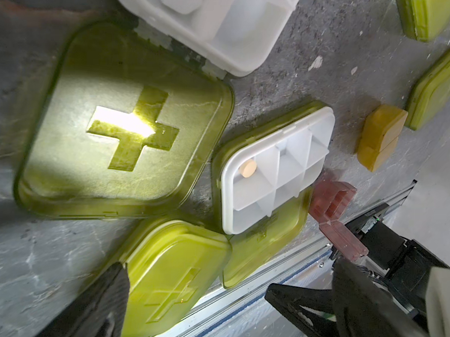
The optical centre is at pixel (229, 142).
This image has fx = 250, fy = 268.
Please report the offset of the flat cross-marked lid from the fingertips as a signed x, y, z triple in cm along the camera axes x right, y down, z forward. (-4.1, -5.5, 0.3)
